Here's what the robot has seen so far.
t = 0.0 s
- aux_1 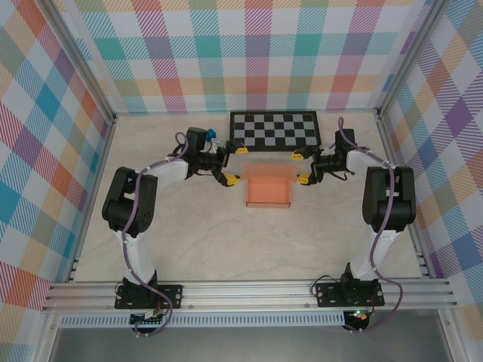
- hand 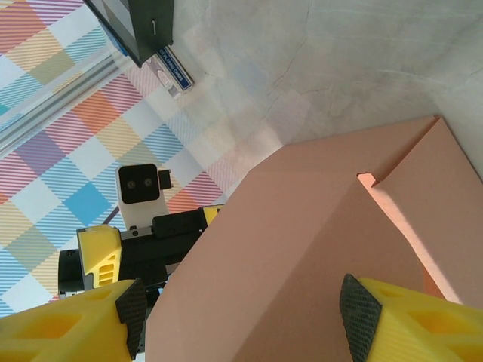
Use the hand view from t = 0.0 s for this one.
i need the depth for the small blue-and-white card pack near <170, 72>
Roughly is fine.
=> 0.32 m.
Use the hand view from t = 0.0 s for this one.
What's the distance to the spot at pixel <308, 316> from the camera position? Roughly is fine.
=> 0.10 m.
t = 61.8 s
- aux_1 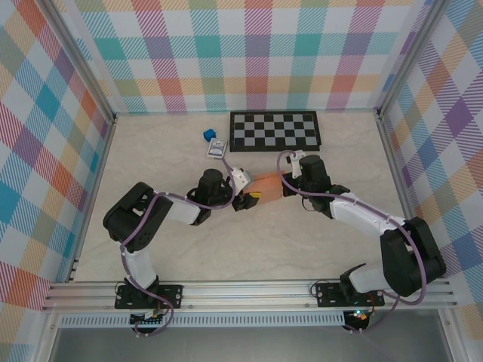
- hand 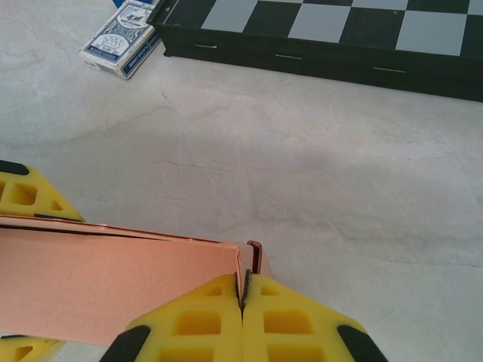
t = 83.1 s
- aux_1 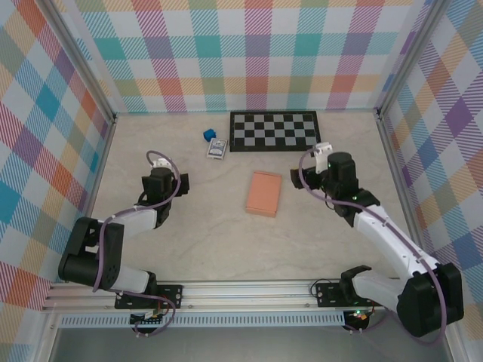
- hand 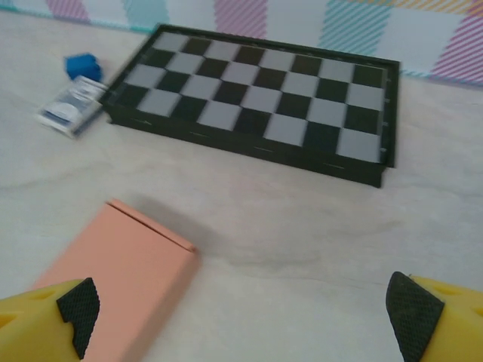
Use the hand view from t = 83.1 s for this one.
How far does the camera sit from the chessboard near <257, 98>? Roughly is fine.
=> 0.36 m.
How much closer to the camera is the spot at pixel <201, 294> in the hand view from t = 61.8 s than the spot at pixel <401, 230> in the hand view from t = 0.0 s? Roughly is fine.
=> 0.03 m.
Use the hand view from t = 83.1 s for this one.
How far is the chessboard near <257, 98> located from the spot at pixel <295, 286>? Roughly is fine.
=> 0.22 m.
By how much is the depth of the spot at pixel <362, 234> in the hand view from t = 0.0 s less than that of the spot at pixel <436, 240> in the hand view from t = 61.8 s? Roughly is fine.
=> 0.08 m.
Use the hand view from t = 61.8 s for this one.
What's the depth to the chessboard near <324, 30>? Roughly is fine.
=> 0.23 m.
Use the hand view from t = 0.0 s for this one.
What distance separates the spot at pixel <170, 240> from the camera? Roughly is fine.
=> 0.32 m.
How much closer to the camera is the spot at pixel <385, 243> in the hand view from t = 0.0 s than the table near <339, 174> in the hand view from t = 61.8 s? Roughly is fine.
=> 0.11 m.
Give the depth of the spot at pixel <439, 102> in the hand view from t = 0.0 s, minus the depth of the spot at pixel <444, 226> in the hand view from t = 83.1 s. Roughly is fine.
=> -0.20 m.
